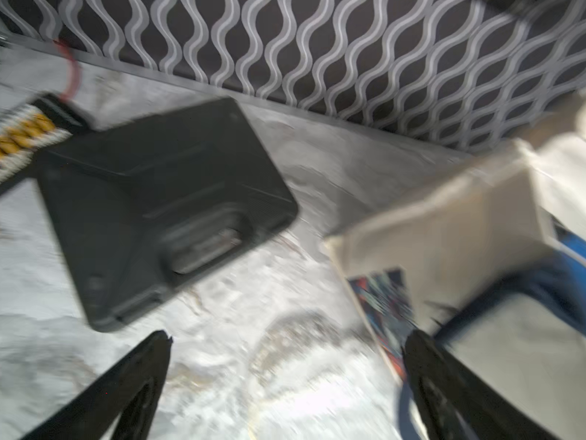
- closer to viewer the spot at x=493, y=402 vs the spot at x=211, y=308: the spot at x=493, y=402
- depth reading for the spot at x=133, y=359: 0.078 metres
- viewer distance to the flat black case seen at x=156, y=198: 0.251 metres
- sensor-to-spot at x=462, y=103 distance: 0.424 metres
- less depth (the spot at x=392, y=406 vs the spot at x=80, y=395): the spot at x=80, y=395
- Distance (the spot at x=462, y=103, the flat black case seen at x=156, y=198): 0.499 metres
